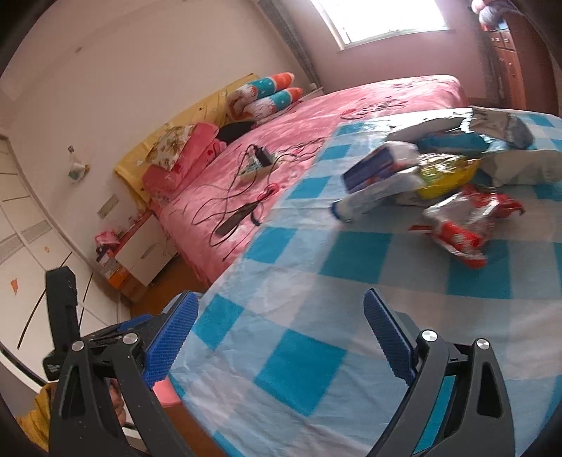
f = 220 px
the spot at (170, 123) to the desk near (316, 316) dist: 222.6 centimeters.
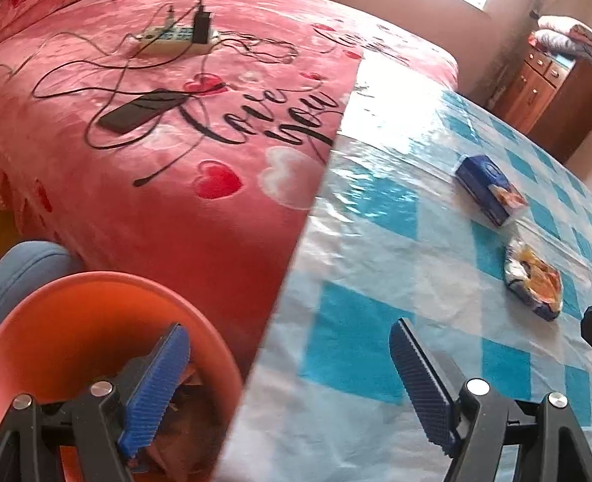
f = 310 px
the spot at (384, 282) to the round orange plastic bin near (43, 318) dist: 25.4 centimeters.
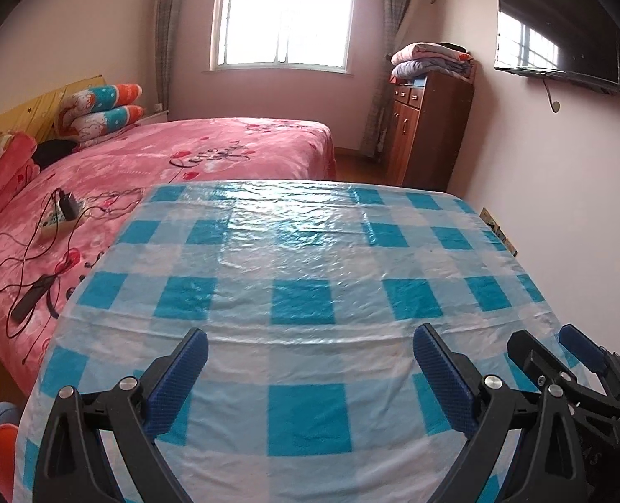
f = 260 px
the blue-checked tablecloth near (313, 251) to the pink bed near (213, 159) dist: 65.2 centimeters.
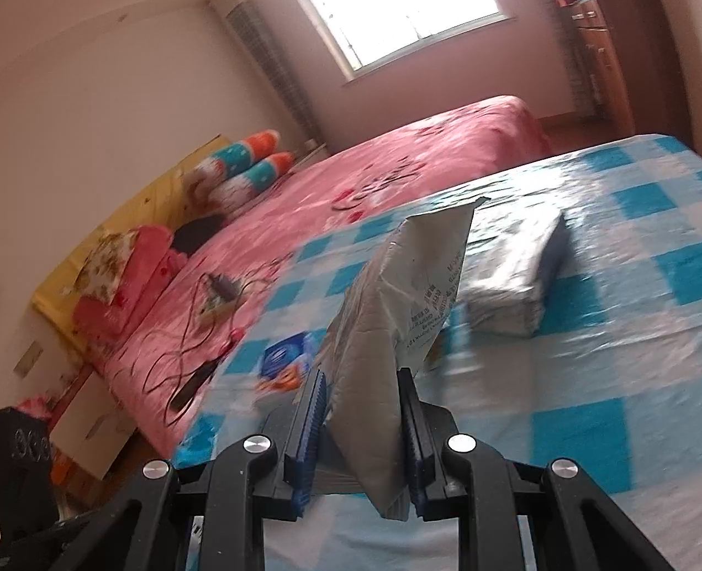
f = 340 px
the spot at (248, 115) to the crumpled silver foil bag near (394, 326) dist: 312.1 centimeters.
